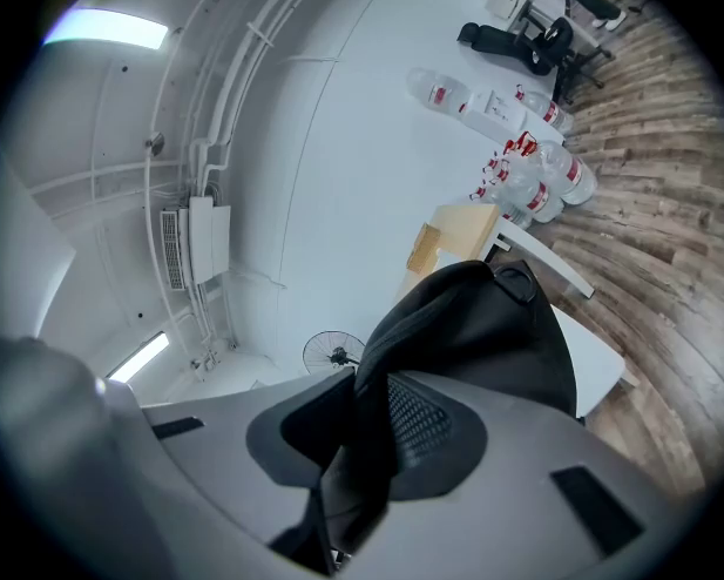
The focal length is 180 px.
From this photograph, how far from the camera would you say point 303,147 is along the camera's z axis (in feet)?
4.733

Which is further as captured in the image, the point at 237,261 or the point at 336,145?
the point at 237,261

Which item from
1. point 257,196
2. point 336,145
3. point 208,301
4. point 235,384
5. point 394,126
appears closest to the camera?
point 394,126

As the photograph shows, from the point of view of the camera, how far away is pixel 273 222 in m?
1.892

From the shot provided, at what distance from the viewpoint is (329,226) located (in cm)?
177.2

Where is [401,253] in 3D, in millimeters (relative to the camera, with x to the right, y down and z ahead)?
(401, -373, 1728)

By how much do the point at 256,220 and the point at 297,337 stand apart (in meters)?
1.793

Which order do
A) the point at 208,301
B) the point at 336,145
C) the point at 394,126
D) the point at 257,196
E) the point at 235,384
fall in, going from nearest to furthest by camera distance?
the point at 394,126, the point at 336,145, the point at 257,196, the point at 208,301, the point at 235,384

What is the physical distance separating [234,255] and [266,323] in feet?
3.871

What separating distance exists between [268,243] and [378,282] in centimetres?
145.1

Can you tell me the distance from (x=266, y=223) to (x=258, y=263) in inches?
23.31

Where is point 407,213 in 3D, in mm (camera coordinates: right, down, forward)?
(426, -719, 1538)

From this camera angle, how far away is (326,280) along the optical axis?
207.4 centimetres

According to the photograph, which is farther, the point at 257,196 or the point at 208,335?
the point at 208,335

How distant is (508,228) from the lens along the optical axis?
0.485 meters

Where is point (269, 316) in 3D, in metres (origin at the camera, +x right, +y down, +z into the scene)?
(-1.458, 0.421, 2.610)

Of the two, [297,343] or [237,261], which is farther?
[297,343]

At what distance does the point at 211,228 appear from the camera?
1.616 m

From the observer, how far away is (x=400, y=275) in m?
1.838

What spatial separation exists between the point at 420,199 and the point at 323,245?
1.111 metres

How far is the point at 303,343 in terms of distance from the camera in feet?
8.860

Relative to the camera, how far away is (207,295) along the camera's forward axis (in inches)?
87.51

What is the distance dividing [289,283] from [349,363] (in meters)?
1.261
